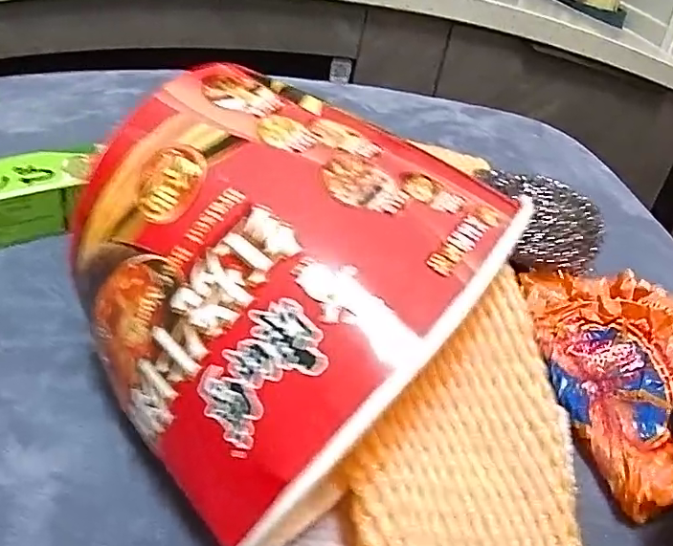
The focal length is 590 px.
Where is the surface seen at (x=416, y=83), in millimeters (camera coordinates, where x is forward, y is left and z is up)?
(796, -113, 269)

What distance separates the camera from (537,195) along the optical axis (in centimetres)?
29.8

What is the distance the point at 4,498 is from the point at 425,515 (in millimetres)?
124

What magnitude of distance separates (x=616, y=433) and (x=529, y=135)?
341mm

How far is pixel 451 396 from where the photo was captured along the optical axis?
0.544ft

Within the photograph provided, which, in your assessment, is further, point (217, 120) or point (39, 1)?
point (39, 1)

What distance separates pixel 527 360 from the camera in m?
0.178

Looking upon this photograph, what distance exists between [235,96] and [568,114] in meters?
0.831

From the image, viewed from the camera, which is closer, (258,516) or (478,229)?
(258,516)

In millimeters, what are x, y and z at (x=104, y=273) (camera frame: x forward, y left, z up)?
(151, 62, 2)

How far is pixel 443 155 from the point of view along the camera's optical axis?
35.1cm

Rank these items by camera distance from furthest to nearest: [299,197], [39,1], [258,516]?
[39,1], [299,197], [258,516]

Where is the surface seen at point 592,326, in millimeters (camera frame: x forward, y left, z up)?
(248, -115, -19)

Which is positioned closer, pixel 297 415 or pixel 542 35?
pixel 297 415

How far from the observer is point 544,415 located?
17.0 centimetres

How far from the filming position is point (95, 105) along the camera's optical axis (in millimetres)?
376

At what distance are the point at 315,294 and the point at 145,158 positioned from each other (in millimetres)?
61

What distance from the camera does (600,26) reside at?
926 mm

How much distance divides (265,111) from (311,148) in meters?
0.019

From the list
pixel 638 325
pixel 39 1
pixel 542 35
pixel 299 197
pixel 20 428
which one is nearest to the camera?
pixel 299 197

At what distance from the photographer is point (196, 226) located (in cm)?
14.1

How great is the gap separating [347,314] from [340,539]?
0.074 meters

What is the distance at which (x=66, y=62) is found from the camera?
0.662 meters
